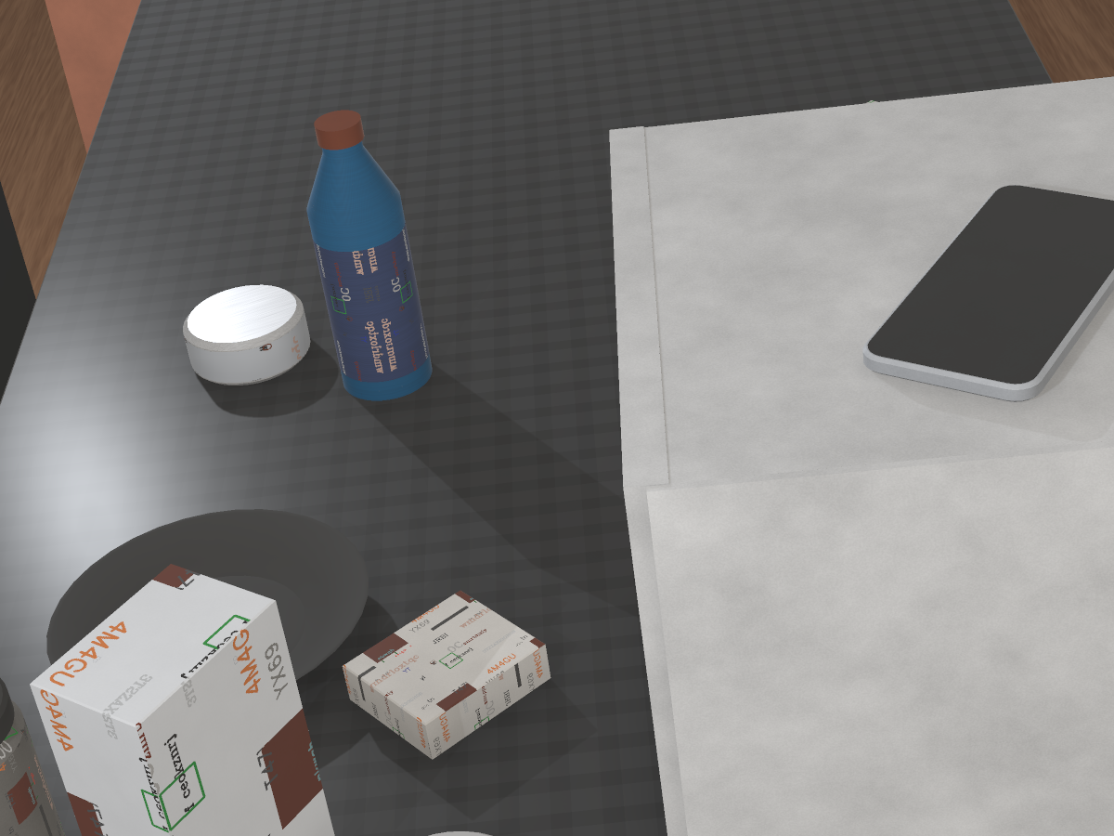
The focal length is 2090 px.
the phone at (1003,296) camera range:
0.85 metres
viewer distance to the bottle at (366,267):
1.35 metres
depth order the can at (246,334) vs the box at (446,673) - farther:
the can
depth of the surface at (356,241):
1.34 metres
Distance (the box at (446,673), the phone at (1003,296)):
0.41 metres
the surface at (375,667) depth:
1.14 metres
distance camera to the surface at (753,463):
0.79 metres
